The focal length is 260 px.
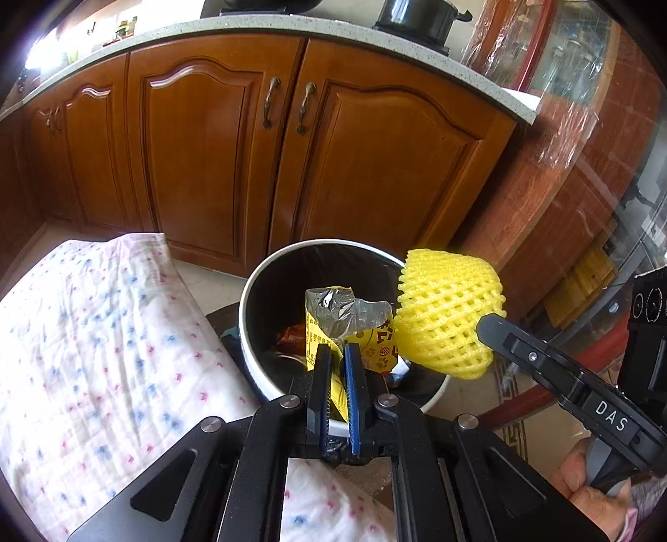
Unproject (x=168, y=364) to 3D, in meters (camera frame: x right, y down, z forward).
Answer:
(-0.126, 0.060, 0.159)

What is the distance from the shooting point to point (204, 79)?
1.115 feet

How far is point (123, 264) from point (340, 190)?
15.87 inches

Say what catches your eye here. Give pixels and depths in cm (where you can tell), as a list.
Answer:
- plastic-wrapped wooden cabinet [562,175]
- white flowered cloth [104,355]
- yellow snack wrapper [354,321]: 13.3 cm
- net [446,308]
- pot [421,16]
- open white-rimmed trash bin [267,274]: 22.8 cm

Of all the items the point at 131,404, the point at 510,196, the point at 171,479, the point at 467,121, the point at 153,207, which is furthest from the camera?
the point at 153,207

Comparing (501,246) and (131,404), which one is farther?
(501,246)

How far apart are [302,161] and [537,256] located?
608 millimetres

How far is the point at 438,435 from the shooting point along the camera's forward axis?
66 mm

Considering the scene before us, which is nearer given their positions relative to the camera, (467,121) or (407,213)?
(467,121)

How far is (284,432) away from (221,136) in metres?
0.553

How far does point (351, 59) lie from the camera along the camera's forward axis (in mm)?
301

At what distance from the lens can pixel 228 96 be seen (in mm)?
370

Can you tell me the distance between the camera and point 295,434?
6.9cm

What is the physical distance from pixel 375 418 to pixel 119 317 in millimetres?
225

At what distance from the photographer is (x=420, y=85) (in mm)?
312

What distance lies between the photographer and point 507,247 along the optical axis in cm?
53.0

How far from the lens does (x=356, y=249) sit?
273mm

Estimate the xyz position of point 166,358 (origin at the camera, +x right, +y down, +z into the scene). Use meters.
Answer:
(-0.130, 0.057, 0.163)
